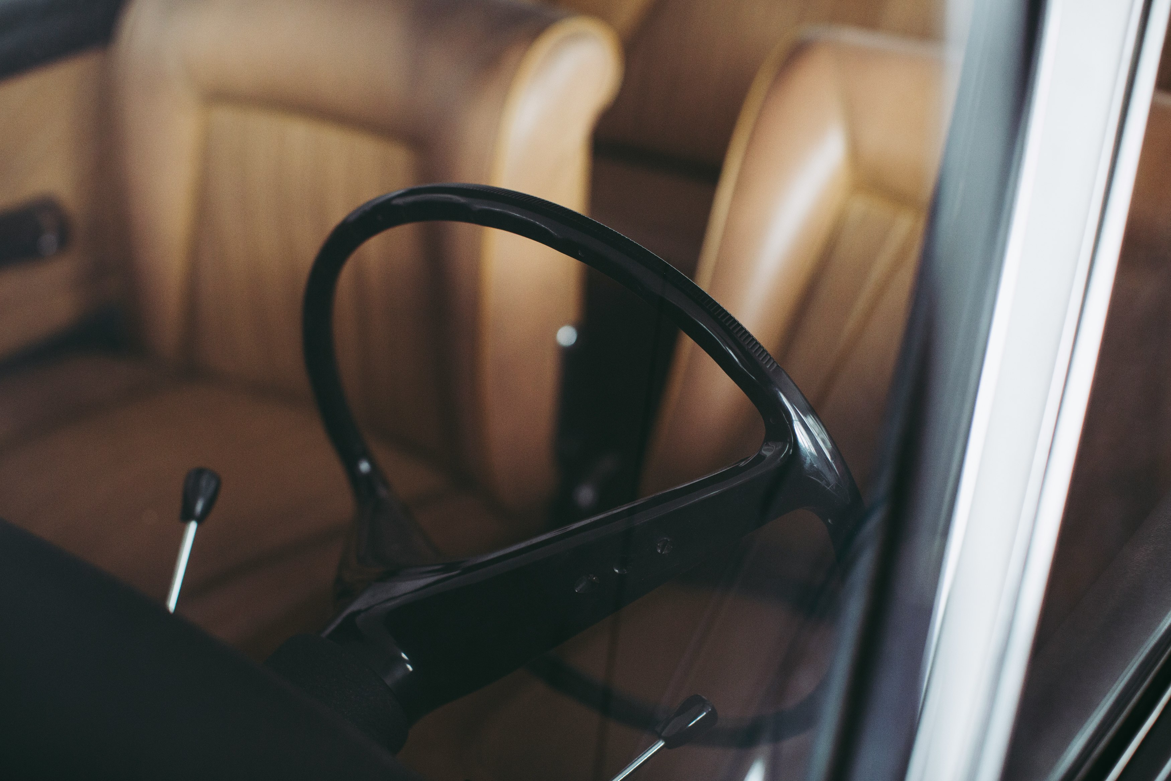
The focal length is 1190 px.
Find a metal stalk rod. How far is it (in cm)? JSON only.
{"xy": [192, 519], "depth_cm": 73.1}
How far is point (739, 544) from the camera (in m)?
0.613
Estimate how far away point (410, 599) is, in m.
0.646
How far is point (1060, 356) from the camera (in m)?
0.575
